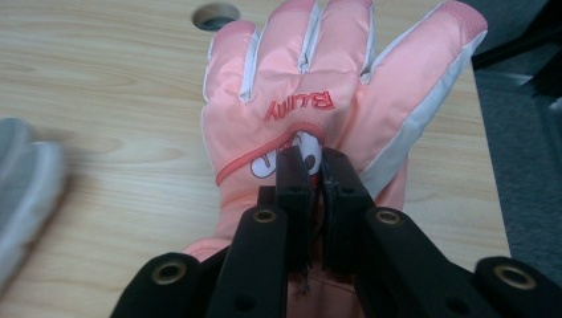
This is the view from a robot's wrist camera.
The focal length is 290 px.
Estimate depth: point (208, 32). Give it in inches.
Maybe 11.2 in.
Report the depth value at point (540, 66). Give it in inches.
Its depth is about 43.6 in.
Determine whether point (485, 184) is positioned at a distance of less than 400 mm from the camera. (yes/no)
Yes.
